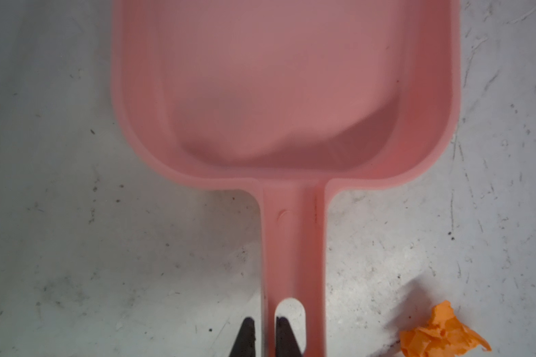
forward gap from the fingertips along the gripper's axis to the pink dustpan at <282, 89> = 2.7 in
finger alignment to the pink dustpan at <282, 89> = right 0.4 in, up 3.3 in
